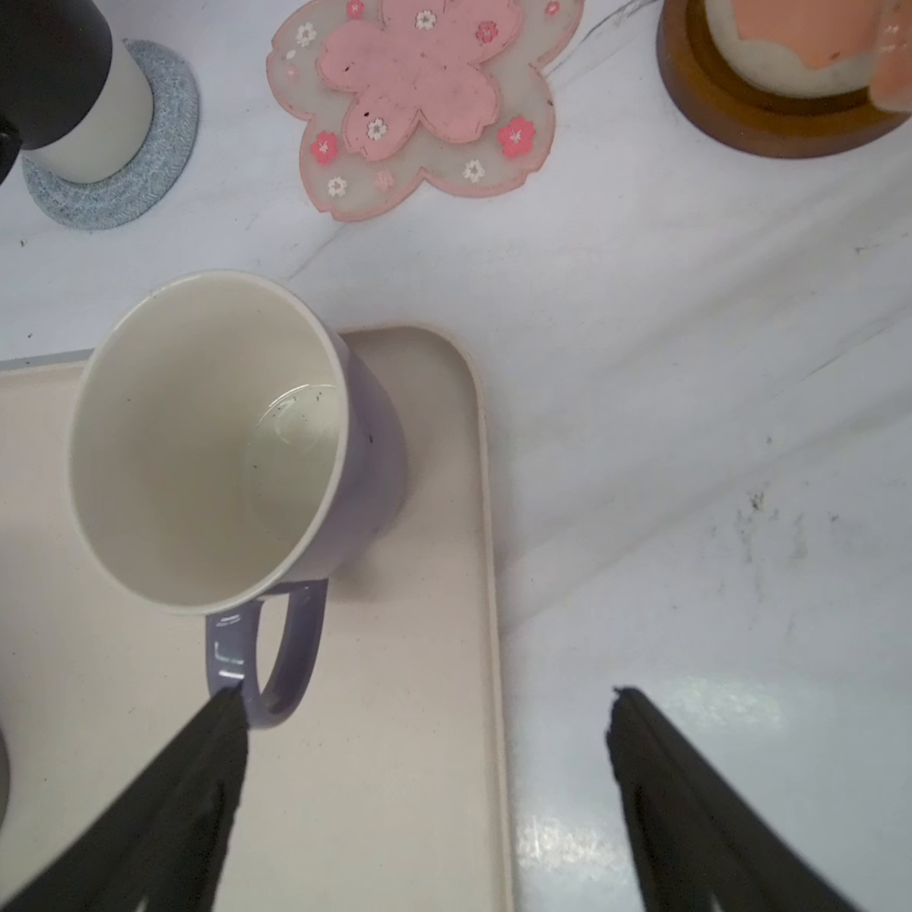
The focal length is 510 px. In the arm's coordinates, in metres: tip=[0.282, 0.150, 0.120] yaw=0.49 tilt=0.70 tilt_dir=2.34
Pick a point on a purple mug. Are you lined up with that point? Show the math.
Purple mug: pixel (249, 419)
Where the gripper would land if it went straight down: (481, 629)
Gap right in the image ≈ -0.097 m
Gap up in the image ≈ 0.079 m
Image right, in the arm's axes = (cos(yaw), sin(yaw)) = (cos(0.49), sin(0.49)) = (0.882, 0.471)
Image up, in the arm's axes = (-sin(yaw), cos(yaw)) = (-0.471, 0.882)
Move = gap right · image right + gap up · image up = -0.097 · (0.882, 0.471) + 0.079 · (-0.471, 0.882) = (-0.123, 0.024) m
Goal = tip + move = (0.282, 0.150) + (-0.123, 0.024) = (0.159, 0.174) m
Distance to move = √((-0.123)² + 0.024²) = 0.125 m
Lined up (within 0.02 m)? 0.125 ≥ 0.02, so no
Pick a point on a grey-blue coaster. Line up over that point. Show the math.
Grey-blue coaster: pixel (102, 204)
Where the gripper would land if it went straight down: (481, 629)
Gap right in the image ≈ -0.192 m
Gap up in the image ≈ 0.192 m
Image right, in the arm's axes = (cos(yaw), sin(yaw)) = (cos(0.49), sin(0.49)) = (0.882, 0.471)
Image up, in the arm's axes = (-sin(yaw), cos(yaw)) = (-0.471, 0.882)
Move = gap right · image right + gap up · image up = -0.192 · (0.882, 0.471) + 0.192 · (-0.471, 0.882) = (-0.260, 0.079) m
Goal = tip + move = (0.282, 0.150) + (-0.260, 0.079) = (0.022, 0.229) m
Distance to move = √((-0.260)² + 0.079²) = 0.272 m
Lined up already (within 0.02 m)? 0.272 ≥ 0.02, so no
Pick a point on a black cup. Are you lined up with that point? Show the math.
Black cup: pixel (6, 61)
Where the gripper would land if it went straight down: (481, 629)
Gap right in the image ≈ -0.174 m
Gap up in the image ≈ 0.204 m
Image right, in the arm's axes = (cos(yaw), sin(yaw)) = (cos(0.49), sin(0.49)) = (0.882, 0.471)
Image up, in the arm's axes = (-sin(yaw), cos(yaw)) = (-0.471, 0.882)
Move = gap right · image right + gap up · image up = -0.174 · (0.882, 0.471) + 0.204 · (-0.471, 0.882) = (-0.250, 0.098) m
Goal = tip + move = (0.282, 0.150) + (-0.250, 0.098) = (0.032, 0.248) m
Distance to move = √((-0.250)² + 0.098²) = 0.269 m
Lined up (within 0.02 m)? 0.269 ≥ 0.02, so no
